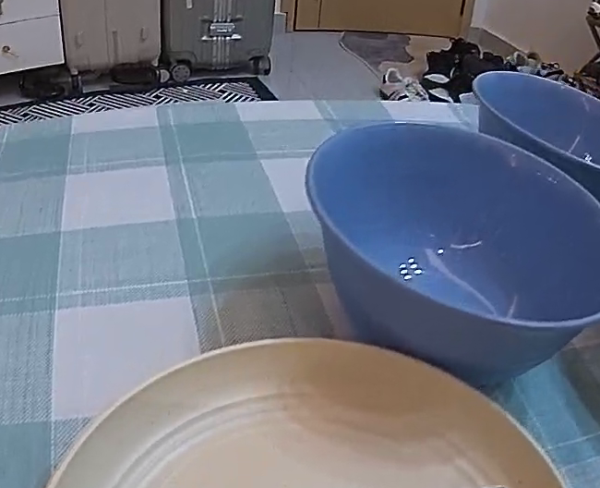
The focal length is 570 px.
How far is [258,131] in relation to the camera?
57.5 cm

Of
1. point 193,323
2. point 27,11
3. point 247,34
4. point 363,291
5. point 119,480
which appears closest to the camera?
point 119,480

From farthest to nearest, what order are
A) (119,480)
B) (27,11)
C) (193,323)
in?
1. (27,11)
2. (193,323)
3. (119,480)

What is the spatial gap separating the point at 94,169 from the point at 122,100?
1.504 meters

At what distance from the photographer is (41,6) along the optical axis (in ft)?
5.531

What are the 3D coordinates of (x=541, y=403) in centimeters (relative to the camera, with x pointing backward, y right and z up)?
(-31.3, 15.0, -9.1)

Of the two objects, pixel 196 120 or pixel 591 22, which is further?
pixel 591 22

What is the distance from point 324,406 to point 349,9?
9.340 ft

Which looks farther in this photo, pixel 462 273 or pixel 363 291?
pixel 462 273

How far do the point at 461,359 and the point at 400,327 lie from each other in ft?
0.112

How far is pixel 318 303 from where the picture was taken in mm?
369

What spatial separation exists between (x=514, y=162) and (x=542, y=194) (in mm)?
31

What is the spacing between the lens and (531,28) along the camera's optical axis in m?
2.675

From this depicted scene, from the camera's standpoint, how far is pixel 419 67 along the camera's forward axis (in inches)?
100.02

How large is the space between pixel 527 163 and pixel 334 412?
228 millimetres

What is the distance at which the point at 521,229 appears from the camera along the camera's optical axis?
0.381m

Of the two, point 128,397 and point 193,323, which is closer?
point 128,397

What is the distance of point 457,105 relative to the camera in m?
0.707

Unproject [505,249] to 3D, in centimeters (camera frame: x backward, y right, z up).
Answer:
(-38.7, 14.7, 0.0)

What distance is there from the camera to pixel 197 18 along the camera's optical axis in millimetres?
1910

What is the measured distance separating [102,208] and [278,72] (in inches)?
76.31

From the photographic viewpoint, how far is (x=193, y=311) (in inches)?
13.72

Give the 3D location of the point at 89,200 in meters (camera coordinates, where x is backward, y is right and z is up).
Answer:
(-0.439, -0.171, 0.039)
